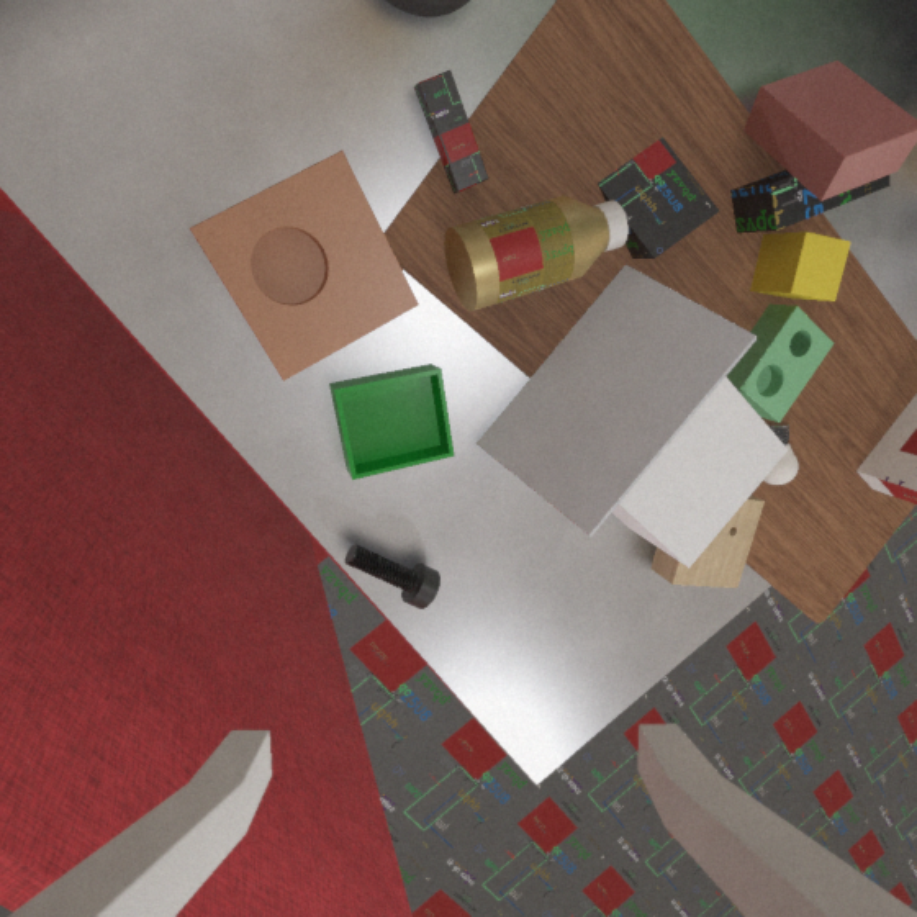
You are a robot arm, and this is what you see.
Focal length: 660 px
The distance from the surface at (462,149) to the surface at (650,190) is 13.7 cm.
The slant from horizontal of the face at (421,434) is 0 deg.
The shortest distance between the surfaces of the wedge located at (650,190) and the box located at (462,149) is 8.2 cm.
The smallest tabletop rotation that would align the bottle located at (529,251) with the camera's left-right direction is 15 deg.
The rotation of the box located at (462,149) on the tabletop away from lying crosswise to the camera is 67 deg.
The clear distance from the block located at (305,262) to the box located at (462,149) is 5.8 cm.
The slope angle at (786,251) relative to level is 90 deg.
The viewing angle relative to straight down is 24 deg.
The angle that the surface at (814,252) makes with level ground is 0 deg.
